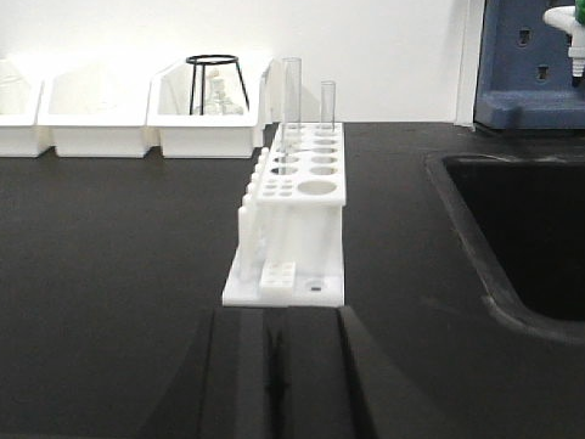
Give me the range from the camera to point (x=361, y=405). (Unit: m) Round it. Approximately 0.09 m
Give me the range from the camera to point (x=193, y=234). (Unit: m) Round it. Approximately 0.62 m
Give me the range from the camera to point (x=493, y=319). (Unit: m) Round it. Approximately 0.48 m
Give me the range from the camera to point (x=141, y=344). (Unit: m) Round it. Approximately 0.45 m
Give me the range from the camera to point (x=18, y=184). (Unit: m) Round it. Approximately 0.77 m
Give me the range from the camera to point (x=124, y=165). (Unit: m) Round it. Approximately 0.83 m
